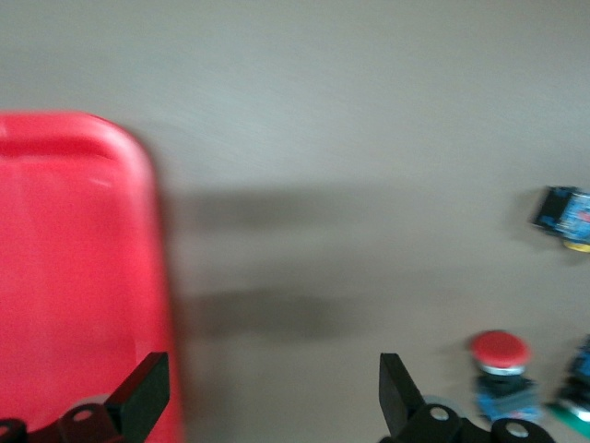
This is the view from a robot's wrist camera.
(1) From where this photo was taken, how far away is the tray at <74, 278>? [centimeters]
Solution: 23.9 cm
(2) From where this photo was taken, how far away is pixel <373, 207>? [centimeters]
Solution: 26.2 cm
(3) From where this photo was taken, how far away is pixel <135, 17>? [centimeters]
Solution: 21.9 cm
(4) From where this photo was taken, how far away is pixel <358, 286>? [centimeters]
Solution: 27.1 cm
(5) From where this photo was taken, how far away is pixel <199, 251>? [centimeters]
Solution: 24.9 cm
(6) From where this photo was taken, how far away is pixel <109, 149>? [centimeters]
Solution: 20.8 cm
